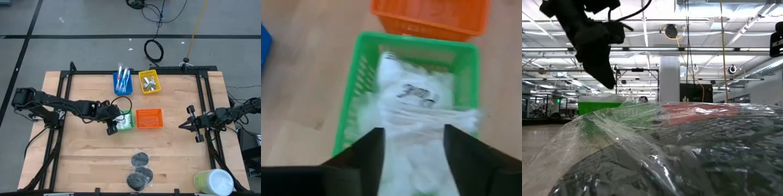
The vector from the spot at column 440, row 20 to the white puffy packet at column 418, row 109 has a length of 14.3 cm.
In camera coordinates, the spot at column 327, row 89 has a depth of 21.5 cm.
The green bin at column 352, row 93 has a depth from the camera of 16.1 cm.
Looking at the white puffy packet at column 418, row 109 and the spot at column 287, row 25, what sits nearer the lens is the white puffy packet at column 418, row 109.
